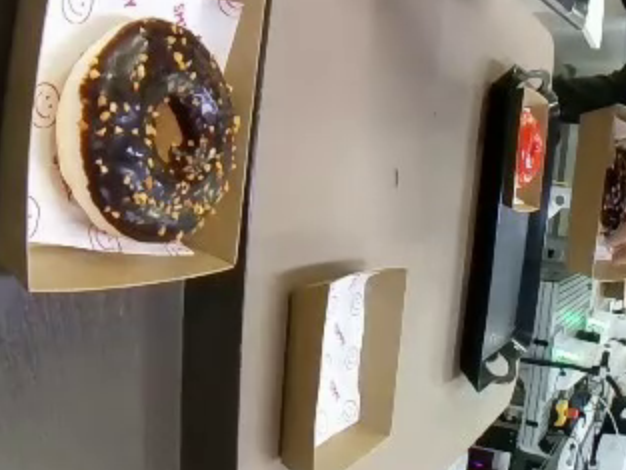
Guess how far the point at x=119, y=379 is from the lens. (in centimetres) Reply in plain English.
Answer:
About 33.5cm.
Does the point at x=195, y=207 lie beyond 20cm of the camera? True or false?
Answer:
true
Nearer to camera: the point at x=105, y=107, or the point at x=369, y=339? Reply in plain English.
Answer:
The point at x=105, y=107 is closer.
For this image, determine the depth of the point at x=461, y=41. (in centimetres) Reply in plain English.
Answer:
The camera is 71.7cm from the point at x=461, y=41.
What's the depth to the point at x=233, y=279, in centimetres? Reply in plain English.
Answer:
Estimated at 37.5cm.
